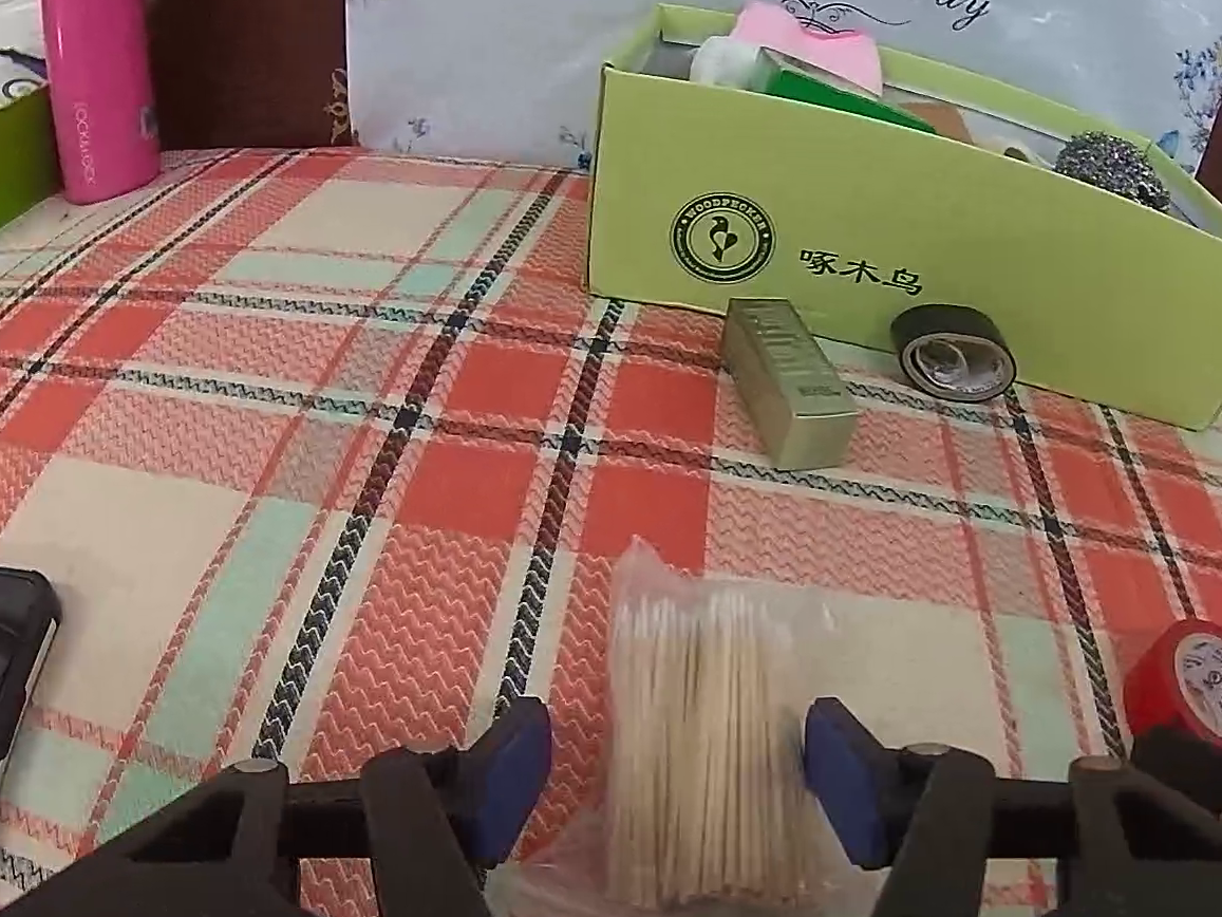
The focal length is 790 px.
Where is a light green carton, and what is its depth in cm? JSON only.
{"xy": [899, 255], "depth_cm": 25.9}
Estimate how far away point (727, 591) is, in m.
0.190
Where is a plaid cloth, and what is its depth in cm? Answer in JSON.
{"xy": [195, 400], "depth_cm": 21.6}
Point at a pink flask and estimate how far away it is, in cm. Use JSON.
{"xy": [99, 35], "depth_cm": 26.9}
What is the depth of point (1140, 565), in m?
0.231
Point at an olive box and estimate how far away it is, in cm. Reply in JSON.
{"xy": [791, 384], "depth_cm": 22.7}
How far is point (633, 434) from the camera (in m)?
0.235
